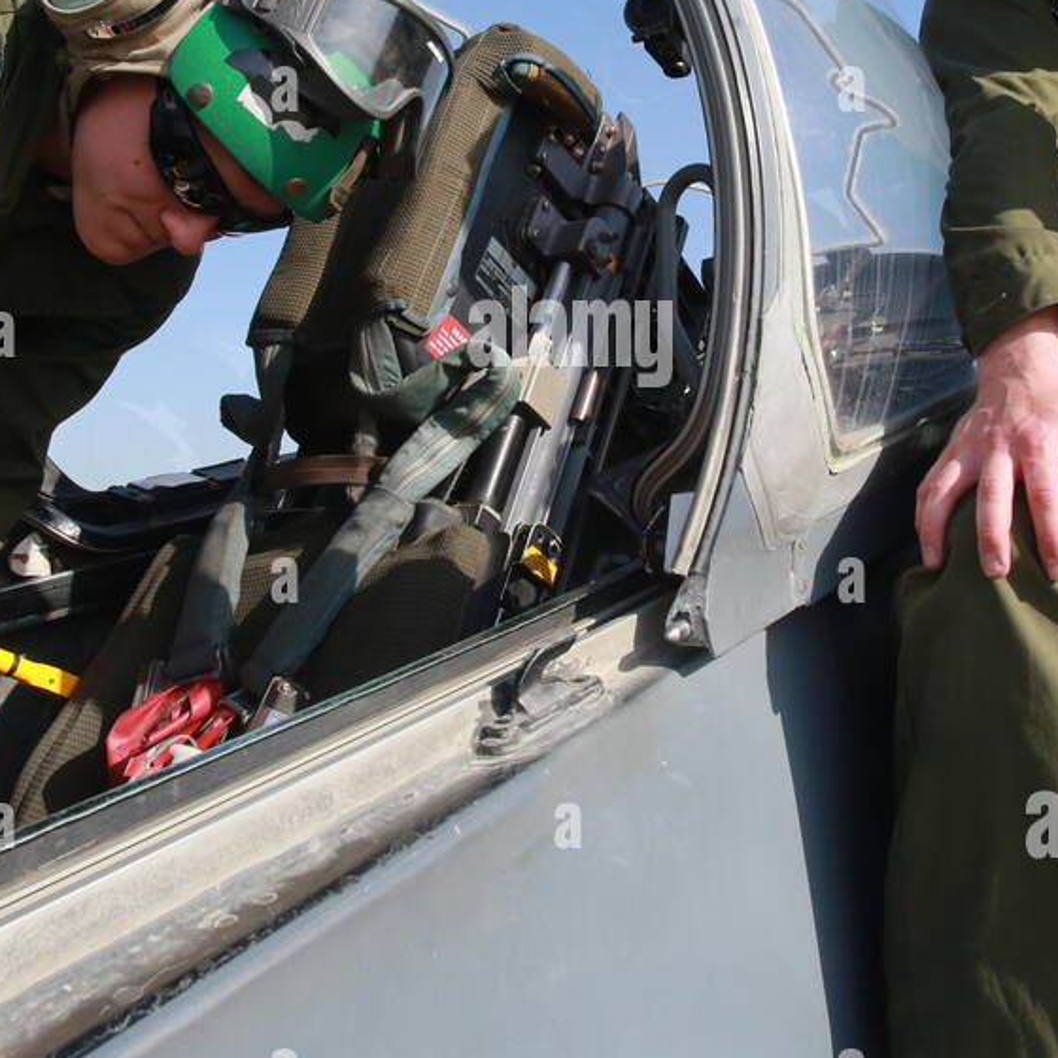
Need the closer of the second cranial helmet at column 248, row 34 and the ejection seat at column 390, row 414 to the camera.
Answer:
The second cranial helmet is closest.
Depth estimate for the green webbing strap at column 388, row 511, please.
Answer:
1.3 meters from the camera.
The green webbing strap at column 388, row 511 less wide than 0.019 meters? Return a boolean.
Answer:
False
